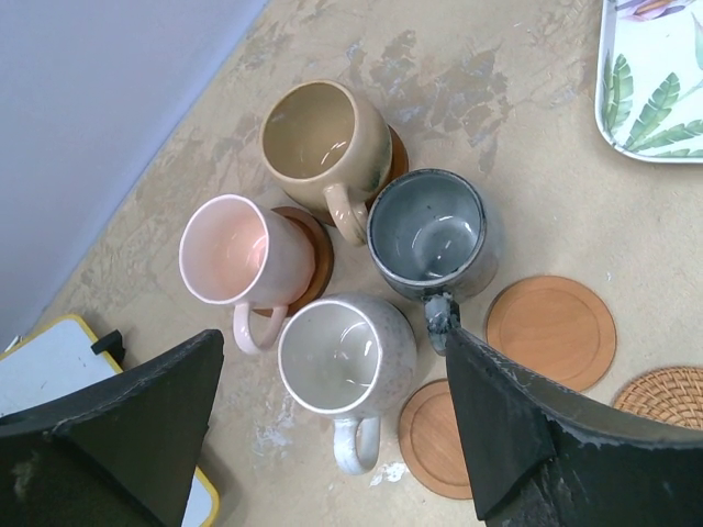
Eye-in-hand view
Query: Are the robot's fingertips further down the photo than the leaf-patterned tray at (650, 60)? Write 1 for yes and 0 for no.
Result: 1
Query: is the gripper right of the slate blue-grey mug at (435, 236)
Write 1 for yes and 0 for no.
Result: 0
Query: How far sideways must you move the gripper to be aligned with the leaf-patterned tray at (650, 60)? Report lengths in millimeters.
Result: 236 millimeters right
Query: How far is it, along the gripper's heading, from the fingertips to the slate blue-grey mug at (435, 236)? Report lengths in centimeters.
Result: About 17.6 centimeters
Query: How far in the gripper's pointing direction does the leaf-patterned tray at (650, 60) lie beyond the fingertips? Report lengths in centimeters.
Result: About 25.3 centimeters
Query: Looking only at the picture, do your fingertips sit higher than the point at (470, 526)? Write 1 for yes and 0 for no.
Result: 1
